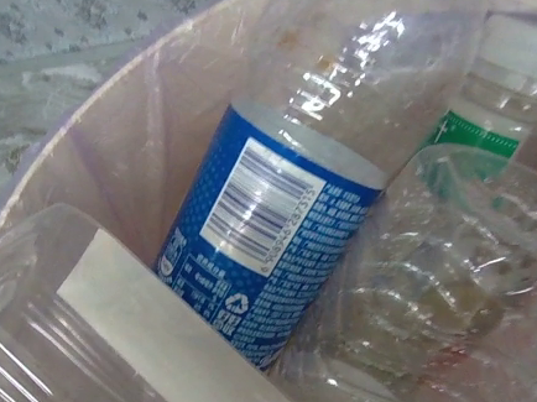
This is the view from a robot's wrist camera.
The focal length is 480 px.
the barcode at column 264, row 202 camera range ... 13.3 cm
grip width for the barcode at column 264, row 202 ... 2.4 cm
